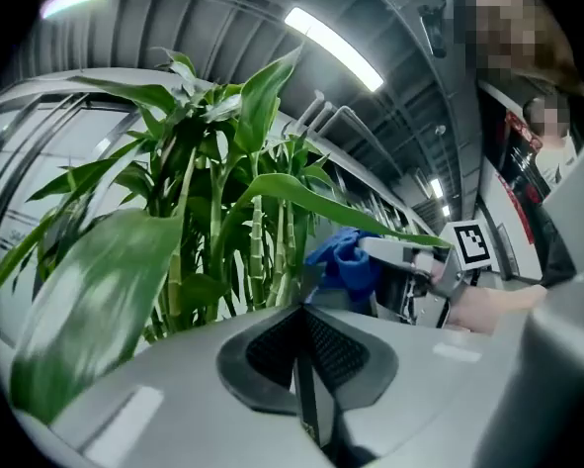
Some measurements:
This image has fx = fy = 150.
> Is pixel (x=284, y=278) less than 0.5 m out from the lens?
Yes.
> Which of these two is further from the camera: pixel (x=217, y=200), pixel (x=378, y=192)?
Pixel (x=378, y=192).
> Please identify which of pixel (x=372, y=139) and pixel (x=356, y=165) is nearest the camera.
Pixel (x=372, y=139).
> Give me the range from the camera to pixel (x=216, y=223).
Roughly 0.193 m.
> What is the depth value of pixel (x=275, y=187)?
Roughly 0.152 m.
